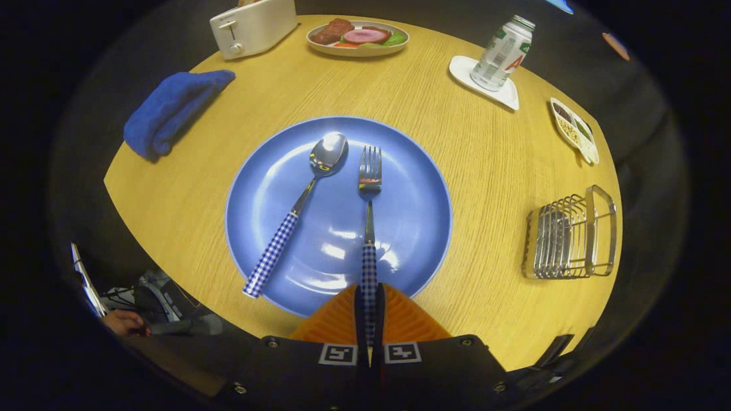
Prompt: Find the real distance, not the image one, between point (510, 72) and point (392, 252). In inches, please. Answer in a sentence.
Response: Point (392, 252) lies at a distance from point (510, 72) of about 14.3 in.

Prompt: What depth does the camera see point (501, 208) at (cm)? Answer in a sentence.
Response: Point (501, 208) has a depth from the camera of 21.2 cm.

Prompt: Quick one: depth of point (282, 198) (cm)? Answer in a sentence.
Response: The distance from the camera to point (282, 198) is 19.6 cm.

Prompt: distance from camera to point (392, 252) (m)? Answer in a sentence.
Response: Measured from the camera, point (392, 252) is 0.185 m away.

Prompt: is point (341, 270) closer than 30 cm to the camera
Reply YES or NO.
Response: YES

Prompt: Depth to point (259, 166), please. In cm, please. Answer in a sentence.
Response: Point (259, 166) has a depth from the camera of 19.1 cm.

